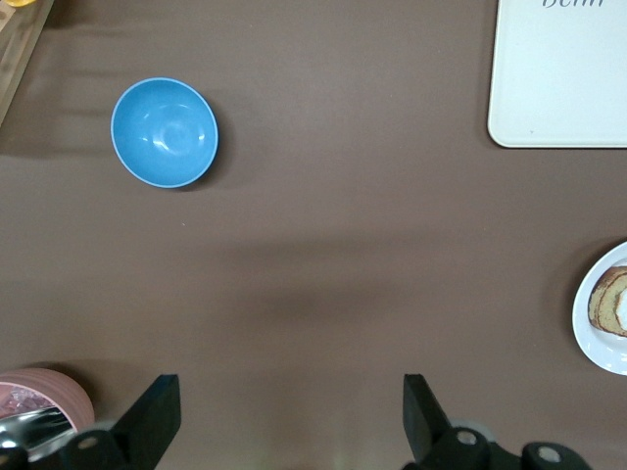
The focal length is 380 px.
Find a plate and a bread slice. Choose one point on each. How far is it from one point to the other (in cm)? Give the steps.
Plate: at (603, 348), depth ~ 57.9 cm
Bread slice: at (608, 299), depth ~ 54.3 cm
Gap in the image plane ~ 8.4 cm
Depth gap = 57.9 - 54.3 = 3.6 cm
Distance = sqrt(gap in the image plane**2 + depth gap**2) = sqrt(8.4**2 + 3.6**2) = 9.1 cm
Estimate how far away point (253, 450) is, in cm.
63.3
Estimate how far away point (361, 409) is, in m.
0.62
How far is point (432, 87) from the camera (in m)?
0.51
